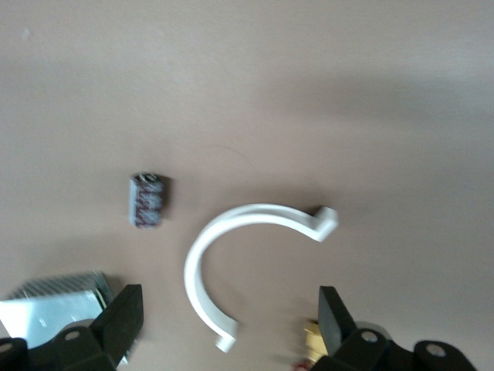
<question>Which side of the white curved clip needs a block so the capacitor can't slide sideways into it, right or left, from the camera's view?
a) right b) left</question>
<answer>b</answer>
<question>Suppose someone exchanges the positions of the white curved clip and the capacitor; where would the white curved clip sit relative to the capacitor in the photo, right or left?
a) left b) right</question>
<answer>a</answer>
